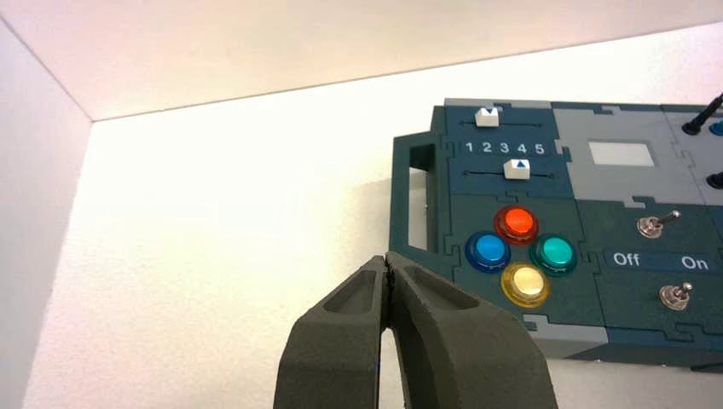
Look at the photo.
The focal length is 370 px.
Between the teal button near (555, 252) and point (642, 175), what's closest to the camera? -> the teal button near (555, 252)
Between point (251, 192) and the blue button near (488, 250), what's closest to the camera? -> the blue button near (488, 250)
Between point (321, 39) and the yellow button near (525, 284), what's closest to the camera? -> the yellow button near (525, 284)
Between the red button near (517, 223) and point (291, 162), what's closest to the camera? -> the red button near (517, 223)
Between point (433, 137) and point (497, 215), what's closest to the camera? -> point (497, 215)
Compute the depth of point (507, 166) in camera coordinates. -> 299 millimeters
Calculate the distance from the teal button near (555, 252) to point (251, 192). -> 302 millimeters
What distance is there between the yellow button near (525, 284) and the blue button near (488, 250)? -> 33 millimeters
